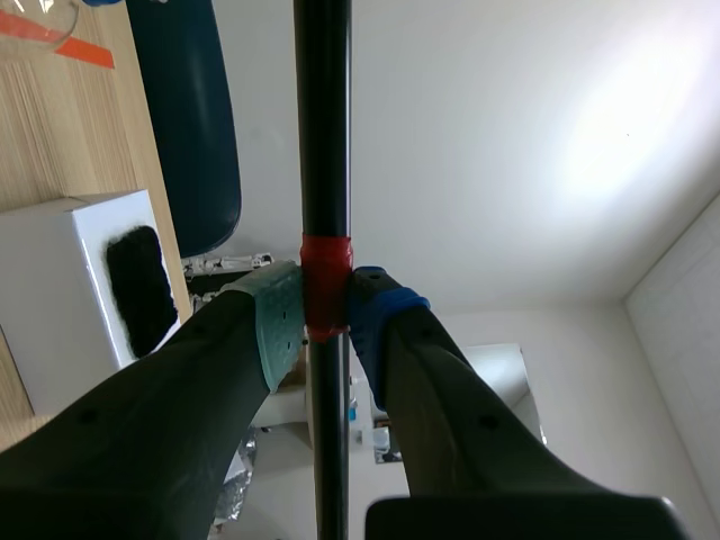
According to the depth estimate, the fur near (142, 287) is one foot from the camera.
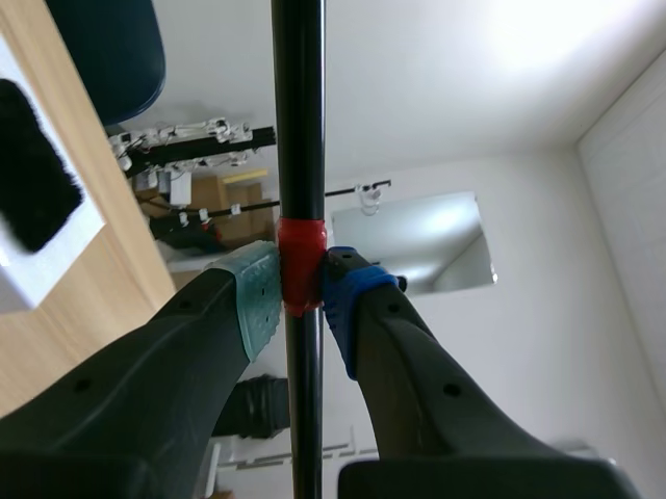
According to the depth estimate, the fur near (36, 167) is one foot from the camera.
